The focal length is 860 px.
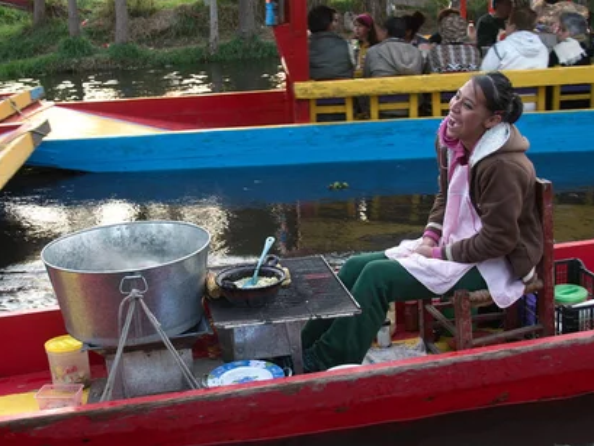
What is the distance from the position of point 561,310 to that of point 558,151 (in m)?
5.73

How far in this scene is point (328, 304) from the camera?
4103 mm

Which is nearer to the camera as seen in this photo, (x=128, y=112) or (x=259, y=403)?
(x=259, y=403)

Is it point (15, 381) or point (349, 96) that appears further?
point (349, 96)

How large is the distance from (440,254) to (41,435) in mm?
2092

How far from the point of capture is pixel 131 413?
387 cm

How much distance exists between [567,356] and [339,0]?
23.4 m

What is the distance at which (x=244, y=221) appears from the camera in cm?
842

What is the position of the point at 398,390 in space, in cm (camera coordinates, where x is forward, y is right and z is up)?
(418, 50, -82)

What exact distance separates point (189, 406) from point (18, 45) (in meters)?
23.6

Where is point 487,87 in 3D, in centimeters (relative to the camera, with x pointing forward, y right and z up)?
(402, 88, 63)

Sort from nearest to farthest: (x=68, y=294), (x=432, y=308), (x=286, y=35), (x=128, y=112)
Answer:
(x=68, y=294) < (x=432, y=308) < (x=286, y=35) < (x=128, y=112)

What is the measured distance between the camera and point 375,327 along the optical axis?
4.34m

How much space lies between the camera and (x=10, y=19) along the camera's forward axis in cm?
3087

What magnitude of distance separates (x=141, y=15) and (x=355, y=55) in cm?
1843

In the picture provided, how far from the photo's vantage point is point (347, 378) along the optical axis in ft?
13.3

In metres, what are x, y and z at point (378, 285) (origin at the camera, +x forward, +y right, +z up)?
(4.27, 0.40, -0.31)

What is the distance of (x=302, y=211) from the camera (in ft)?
28.3

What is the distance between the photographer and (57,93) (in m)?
18.6

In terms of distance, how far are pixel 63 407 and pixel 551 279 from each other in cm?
249

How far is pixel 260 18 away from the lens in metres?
25.8

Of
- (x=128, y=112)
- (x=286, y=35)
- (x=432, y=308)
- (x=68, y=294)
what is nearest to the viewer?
(x=68, y=294)

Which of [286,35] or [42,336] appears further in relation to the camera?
[286,35]
